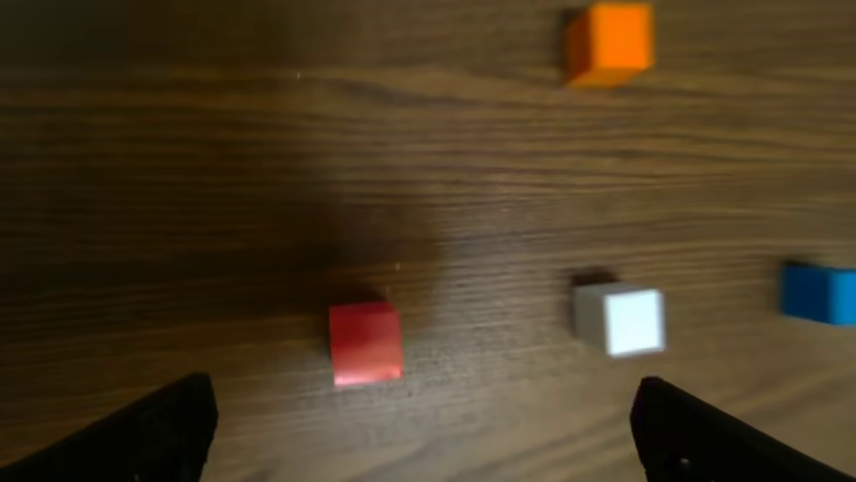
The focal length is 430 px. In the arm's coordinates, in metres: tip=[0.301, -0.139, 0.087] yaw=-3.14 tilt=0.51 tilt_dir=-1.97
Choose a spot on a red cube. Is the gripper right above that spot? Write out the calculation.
Red cube: at (364, 343)
Spot straight below the gripper: (383, 335)
Gap right in the picture ≈ -0.008 m
Gap up in the picture ≈ -0.003 m
Picture right, in the arm's axes = (cos(yaw), sin(yaw)) = (cos(-3.14), sin(-3.14)) = (-1.000, -0.002)
Picture up, in the arm's axes = (-sin(yaw), cos(yaw)) = (0.002, -1.000)
Move = gap right × picture right + gap up × picture up = -0.008 × (-1.000, -0.002) + (-0.003) × (0.002, -1.000) = (0.008, 0.003) m
New position = tip + move = (0.301, -0.139) + (0.008, 0.003) = (0.309, -0.136) m
Distance to move = √(0.008² + 0.003²) = 0.009 m
Lined up (within 0.02 m)? 0.009 < 0.02, so yes
